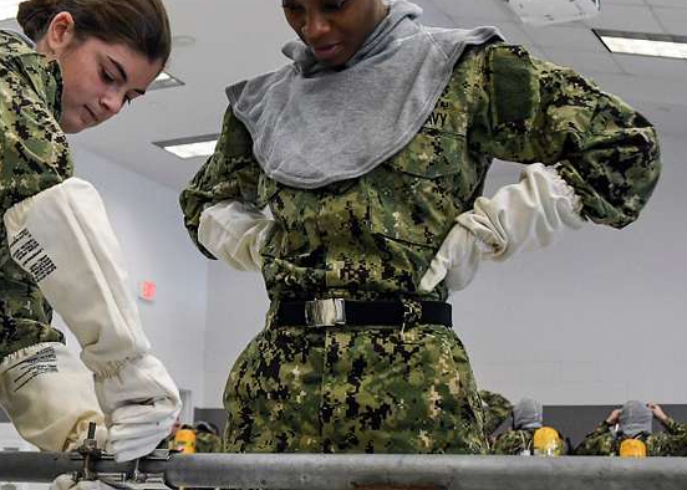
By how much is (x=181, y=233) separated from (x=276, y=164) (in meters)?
12.3

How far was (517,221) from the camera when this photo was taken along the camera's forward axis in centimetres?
211

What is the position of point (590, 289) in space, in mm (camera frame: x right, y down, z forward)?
(2427, 436, 12991)

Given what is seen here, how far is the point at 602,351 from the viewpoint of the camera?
12.8 m

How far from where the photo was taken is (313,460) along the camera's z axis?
62.1 inches

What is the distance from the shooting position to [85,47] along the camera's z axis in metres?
2.02

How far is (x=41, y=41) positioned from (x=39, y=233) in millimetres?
583

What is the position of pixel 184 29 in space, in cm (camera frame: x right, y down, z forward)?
(-117, -160, 956)

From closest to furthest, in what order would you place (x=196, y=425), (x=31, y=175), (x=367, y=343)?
(x=31, y=175)
(x=367, y=343)
(x=196, y=425)

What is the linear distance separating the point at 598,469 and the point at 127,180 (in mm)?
12309

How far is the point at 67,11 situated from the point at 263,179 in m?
0.45

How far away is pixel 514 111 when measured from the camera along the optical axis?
2.18 meters

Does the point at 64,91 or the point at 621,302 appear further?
the point at 621,302

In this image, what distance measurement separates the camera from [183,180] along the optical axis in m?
13.8

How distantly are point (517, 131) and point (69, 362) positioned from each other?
85cm

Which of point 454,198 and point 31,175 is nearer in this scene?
point 31,175

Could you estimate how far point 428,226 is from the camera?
208cm

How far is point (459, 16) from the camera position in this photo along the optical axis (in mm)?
10806

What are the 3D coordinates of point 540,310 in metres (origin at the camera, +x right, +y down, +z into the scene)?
(1.98, 0.66, 13.21)

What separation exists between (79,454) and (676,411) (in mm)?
11022

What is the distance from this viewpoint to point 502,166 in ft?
44.7

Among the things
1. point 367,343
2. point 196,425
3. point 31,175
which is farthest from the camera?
point 196,425

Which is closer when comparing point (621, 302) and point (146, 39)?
point (146, 39)
